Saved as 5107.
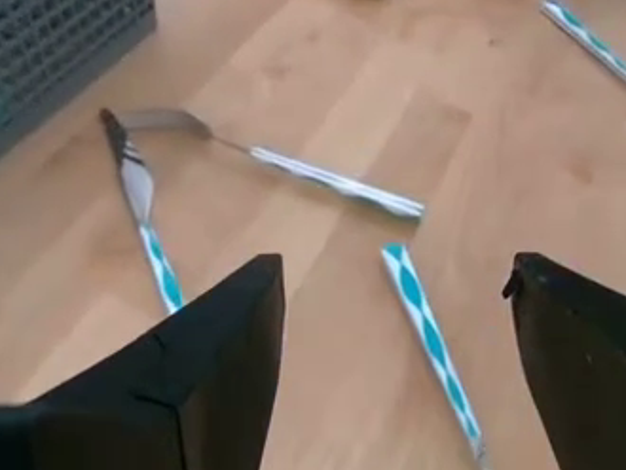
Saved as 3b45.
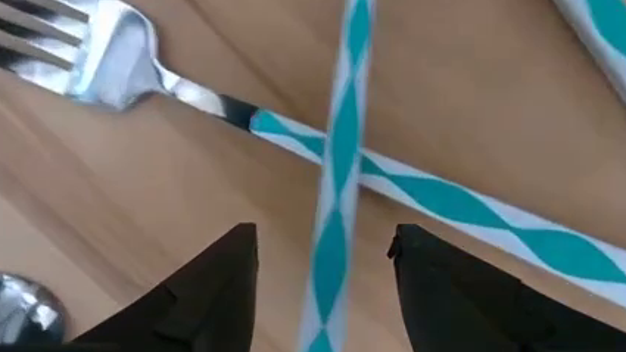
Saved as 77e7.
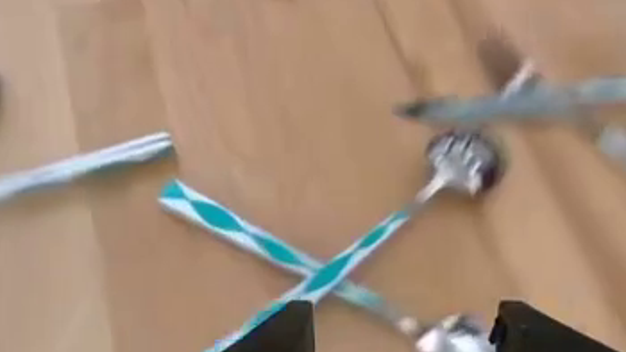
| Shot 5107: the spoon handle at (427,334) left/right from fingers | right 3.8 cm |
